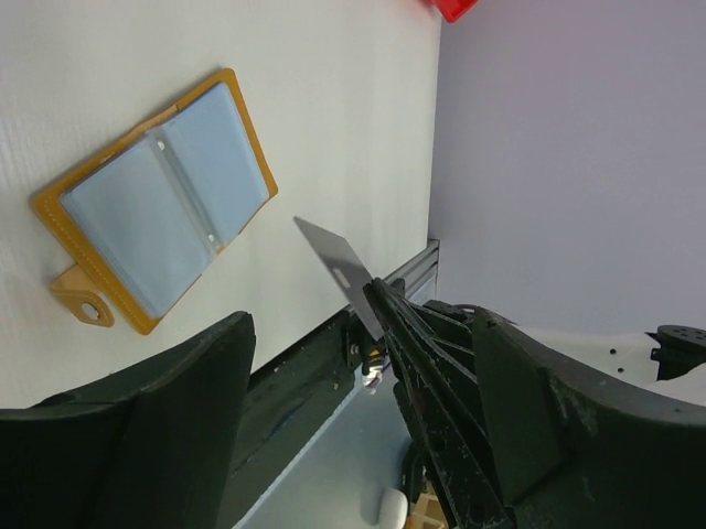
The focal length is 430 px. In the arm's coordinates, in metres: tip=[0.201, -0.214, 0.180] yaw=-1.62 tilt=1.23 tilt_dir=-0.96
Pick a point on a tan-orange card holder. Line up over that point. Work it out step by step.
Tan-orange card holder: pixel (89, 281)
Where the gripper would land: (67, 270)
Gap right in the picture ≈ 0.010 m
Gap up in the picture ≈ -0.008 m
Picture right, in the arm's axes = (cos(yaw), sin(yaw)) = (cos(-1.62), sin(-1.62)) = (-0.049, -0.999)
Picture up, in the arm's axes = (-sin(yaw), cos(yaw)) = (0.999, -0.049)
Move = gap right × picture right + gap up × picture up = 0.010 × (-0.049, -0.999) + (-0.008) × (0.999, -0.049) = (-0.008, -0.010) m
Goal = tip + move = (0.201, -0.214) + (-0.008, -0.010) = (0.193, -0.224) m
Distance to move = √((-0.008)² + (-0.010)²) = 0.013 m
Lined up to begin with (within 0.02 m)? 0.013 < 0.02, so yes
